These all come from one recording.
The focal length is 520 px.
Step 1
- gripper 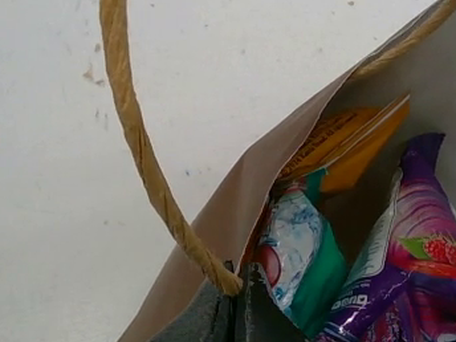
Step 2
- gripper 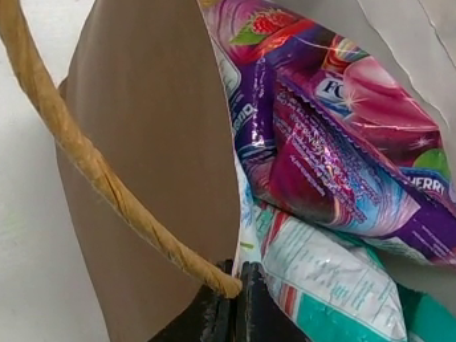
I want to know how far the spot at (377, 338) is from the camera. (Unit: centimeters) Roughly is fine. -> 17 cm.
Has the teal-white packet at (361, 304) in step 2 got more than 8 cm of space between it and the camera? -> Yes.
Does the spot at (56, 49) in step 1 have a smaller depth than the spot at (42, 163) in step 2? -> No.
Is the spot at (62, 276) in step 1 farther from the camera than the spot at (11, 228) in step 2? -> Yes.
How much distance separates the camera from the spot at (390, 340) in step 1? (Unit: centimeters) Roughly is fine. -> 17 cm.
